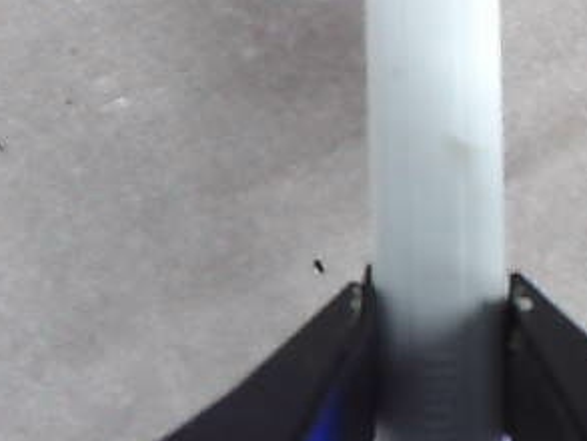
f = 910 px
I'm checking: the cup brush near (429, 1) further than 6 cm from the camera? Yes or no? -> yes
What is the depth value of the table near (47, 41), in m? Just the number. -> 0.352
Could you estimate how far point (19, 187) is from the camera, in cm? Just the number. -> 34.2
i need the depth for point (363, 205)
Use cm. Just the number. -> 32.6
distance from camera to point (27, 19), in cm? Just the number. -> 35.4
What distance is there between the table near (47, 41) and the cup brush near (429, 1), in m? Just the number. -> 0.266
